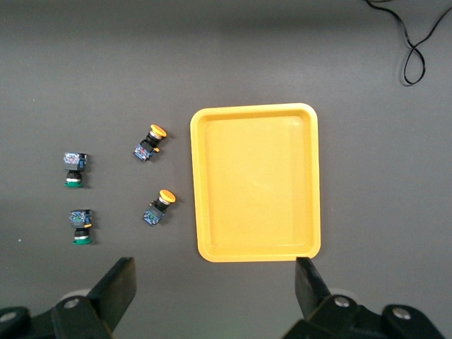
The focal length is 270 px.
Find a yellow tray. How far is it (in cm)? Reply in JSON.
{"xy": [255, 182], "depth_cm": 60.5}
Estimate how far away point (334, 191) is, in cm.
59.3
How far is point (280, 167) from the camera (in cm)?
59.8
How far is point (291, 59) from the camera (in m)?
0.578
